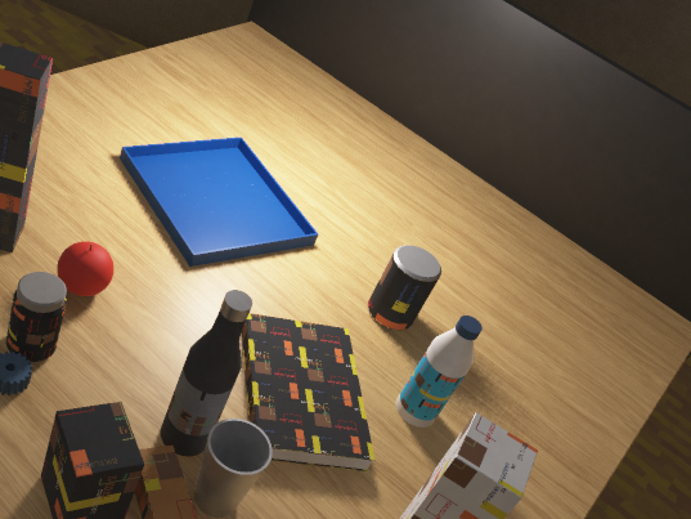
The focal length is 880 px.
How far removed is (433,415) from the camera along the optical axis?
1.177 metres

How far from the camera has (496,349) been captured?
1.369m

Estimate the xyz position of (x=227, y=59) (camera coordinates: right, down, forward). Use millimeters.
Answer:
(-237, -400, 1746)

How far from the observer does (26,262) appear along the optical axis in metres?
1.146

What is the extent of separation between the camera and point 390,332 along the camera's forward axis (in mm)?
1309

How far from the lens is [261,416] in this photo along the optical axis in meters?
1.070

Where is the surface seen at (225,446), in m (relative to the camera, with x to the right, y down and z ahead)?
(-0.133, 0.207, 0.974)

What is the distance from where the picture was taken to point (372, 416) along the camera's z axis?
3.845 feet

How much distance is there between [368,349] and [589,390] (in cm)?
36.1

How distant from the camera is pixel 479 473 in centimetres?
88.5

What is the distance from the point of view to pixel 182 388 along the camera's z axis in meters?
0.961

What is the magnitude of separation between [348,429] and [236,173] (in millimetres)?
537

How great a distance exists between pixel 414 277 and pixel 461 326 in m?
0.165

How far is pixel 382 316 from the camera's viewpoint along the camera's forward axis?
1.301 m

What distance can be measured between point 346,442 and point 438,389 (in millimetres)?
140

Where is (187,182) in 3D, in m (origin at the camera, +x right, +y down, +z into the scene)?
(-0.254, -0.124, 1.397)
